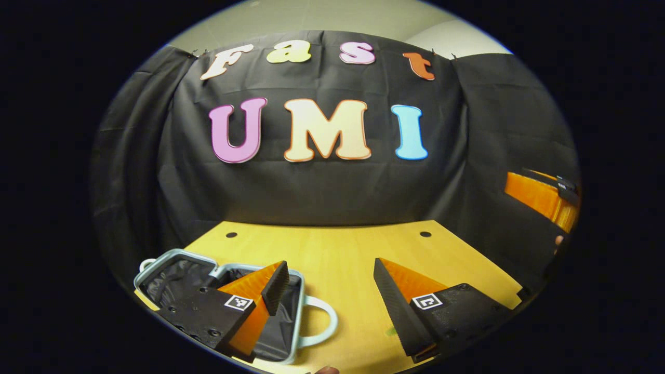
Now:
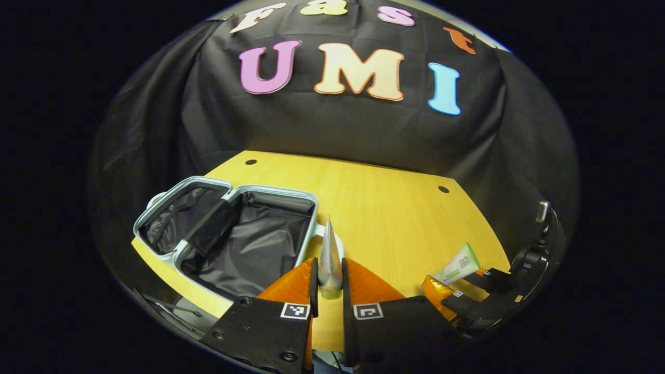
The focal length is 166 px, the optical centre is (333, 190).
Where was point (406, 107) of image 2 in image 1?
[375, 162]
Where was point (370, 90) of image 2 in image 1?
[338, 152]
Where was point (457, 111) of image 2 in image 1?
[424, 154]
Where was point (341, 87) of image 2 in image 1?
[310, 153]
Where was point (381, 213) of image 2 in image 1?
[369, 275]
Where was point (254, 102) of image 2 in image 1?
[227, 171]
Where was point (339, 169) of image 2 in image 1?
[319, 236]
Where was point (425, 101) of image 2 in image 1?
[393, 151]
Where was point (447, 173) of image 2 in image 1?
[425, 216]
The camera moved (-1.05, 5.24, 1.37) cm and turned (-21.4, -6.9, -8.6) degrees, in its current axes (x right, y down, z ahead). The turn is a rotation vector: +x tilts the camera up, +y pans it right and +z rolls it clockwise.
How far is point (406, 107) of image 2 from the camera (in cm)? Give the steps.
Same point in image 1: (375, 162)
Lens distortion: too large to triangulate
Depth by eye ≈ 53.0 cm
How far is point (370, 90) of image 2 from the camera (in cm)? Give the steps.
Same point in image 1: (338, 152)
Lens distortion: too large to triangulate
Depth by eye ≈ 51.2 cm
